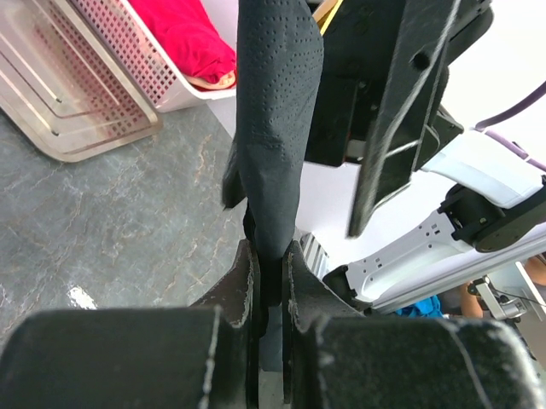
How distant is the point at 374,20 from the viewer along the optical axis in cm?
16.4

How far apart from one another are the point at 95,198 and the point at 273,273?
1.286ft

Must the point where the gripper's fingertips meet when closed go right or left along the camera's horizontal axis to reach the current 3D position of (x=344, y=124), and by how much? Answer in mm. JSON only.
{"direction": "right", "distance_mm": 39}

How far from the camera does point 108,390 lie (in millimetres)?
29

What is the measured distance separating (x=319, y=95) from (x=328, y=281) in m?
0.472

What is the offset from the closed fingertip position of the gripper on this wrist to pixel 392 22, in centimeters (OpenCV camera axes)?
(5.8, -10.8, 1.2)

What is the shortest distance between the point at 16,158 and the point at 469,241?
1.874 ft

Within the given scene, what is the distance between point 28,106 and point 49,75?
0.082 metres

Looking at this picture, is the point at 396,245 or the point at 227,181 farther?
the point at 396,245

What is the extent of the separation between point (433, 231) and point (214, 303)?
0.479 metres

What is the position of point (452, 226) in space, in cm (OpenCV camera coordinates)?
(24.7, 2.9, 46.9)

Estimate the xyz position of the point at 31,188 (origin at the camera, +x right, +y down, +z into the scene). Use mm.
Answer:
(-268, -19, 361)

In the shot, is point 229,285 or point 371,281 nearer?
point 229,285

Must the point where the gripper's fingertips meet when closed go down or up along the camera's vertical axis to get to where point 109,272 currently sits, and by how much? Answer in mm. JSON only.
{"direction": "down", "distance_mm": 59}

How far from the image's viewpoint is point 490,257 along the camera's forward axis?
0.786m

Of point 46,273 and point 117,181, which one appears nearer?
point 46,273

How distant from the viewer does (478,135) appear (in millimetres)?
335

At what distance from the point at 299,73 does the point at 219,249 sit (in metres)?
0.507

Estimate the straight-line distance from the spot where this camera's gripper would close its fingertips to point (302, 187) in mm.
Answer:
744

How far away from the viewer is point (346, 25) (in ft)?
0.551

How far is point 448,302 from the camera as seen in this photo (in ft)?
3.498

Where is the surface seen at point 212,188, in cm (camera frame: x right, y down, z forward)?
(-12.6, -3.4, 65.1)

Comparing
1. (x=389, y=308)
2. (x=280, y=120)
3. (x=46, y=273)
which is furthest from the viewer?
(x=389, y=308)

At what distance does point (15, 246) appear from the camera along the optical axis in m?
0.320

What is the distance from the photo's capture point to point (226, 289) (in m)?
0.091

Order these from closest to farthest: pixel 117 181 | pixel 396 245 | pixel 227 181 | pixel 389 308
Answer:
pixel 227 181 → pixel 117 181 → pixel 396 245 → pixel 389 308

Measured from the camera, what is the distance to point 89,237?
1.272 feet
